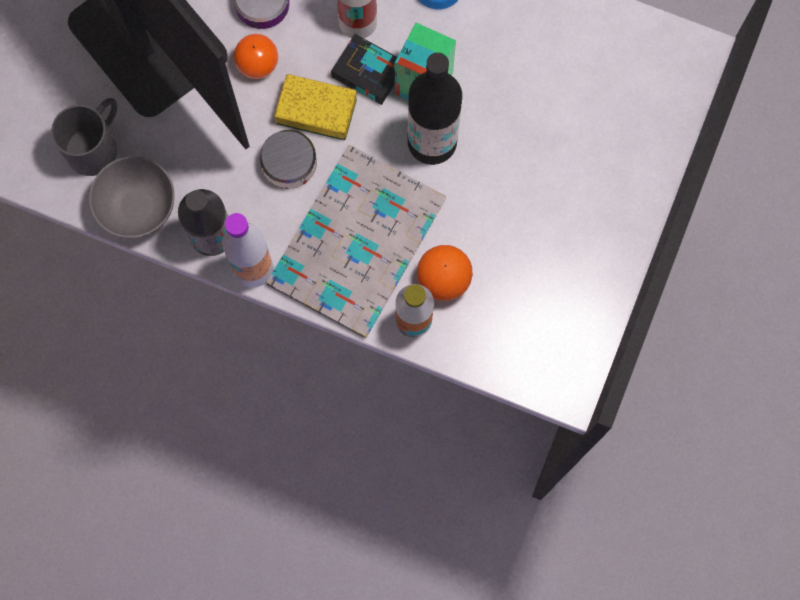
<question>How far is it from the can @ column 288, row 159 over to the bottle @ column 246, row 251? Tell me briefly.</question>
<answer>Around 0.22 m.</answer>
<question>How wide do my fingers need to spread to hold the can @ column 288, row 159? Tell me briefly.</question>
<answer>0.08 m wide.</answer>
